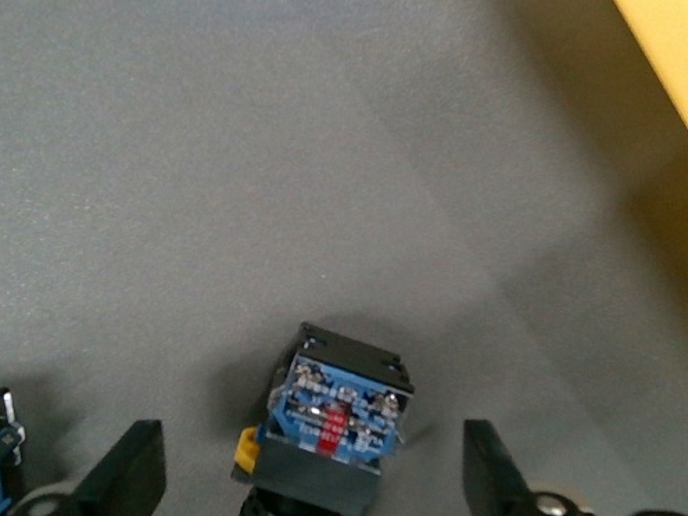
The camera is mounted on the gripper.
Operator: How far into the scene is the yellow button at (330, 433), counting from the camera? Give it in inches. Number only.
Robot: 5.5
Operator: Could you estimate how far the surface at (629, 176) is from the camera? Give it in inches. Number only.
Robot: 6.4
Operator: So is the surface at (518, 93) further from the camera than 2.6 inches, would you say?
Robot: Yes
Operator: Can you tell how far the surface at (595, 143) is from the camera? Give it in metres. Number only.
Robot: 0.160
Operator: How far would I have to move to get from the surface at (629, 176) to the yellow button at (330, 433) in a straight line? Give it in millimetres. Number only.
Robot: 116
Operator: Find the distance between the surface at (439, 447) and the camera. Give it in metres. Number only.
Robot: 0.178
